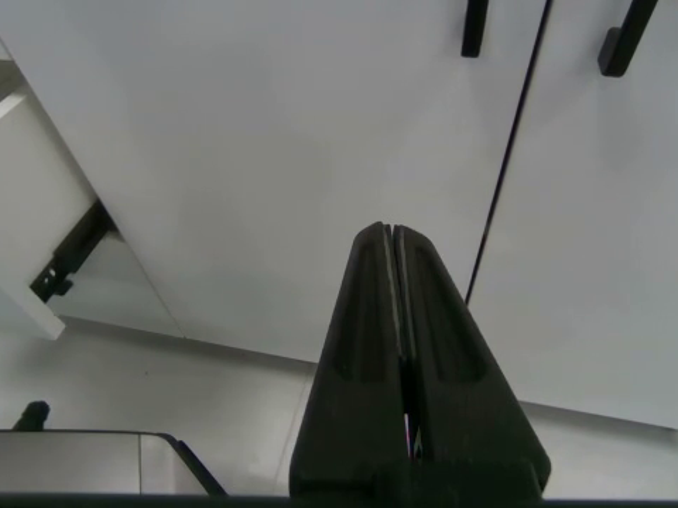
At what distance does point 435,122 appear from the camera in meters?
0.343

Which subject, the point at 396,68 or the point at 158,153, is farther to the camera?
the point at 158,153

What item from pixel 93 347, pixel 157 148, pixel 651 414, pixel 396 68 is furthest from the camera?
pixel 93 347

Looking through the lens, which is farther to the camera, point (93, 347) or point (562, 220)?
point (93, 347)

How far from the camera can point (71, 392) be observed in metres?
0.779

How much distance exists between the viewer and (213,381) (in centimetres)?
78.0

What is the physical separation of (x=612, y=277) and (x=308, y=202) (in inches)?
11.68

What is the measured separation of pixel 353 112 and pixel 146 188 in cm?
23.5

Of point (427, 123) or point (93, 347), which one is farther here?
point (93, 347)

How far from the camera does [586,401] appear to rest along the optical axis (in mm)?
620

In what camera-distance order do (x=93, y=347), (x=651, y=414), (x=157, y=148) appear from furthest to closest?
(x=93, y=347) → (x=651, y=414) → (x=157, y=148)

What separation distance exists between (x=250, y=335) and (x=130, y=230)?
230 mm

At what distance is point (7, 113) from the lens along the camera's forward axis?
0.405m

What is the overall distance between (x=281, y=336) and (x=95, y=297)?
0.274 meters

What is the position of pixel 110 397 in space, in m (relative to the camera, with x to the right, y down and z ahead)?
(-0.372, 0.235, 0.772)

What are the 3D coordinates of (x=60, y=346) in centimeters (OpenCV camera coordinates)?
(-49.0, 16.3, 83.4)

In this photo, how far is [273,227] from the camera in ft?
1.556

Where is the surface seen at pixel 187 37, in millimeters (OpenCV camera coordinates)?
(-107, -154, 332)

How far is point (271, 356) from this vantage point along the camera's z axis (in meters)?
0.802

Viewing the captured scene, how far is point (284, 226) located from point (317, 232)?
0.110 ft

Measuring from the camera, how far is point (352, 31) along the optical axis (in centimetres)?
30.4

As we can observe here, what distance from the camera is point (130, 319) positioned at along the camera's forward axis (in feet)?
2.323

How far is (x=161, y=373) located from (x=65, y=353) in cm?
18.3
